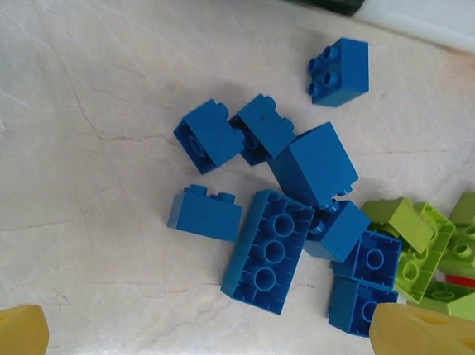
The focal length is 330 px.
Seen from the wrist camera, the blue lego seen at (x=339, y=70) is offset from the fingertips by 8.0 centimetres right.
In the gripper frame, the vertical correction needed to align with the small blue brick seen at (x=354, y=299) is 6.6 centimetres down.
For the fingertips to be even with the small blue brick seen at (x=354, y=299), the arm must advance 7.9 centimetres.
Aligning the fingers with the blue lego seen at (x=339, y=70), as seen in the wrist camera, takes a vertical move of 5.7 centimetres up.
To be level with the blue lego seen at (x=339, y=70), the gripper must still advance 13.8 centimetres.
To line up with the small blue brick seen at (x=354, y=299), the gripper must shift right.
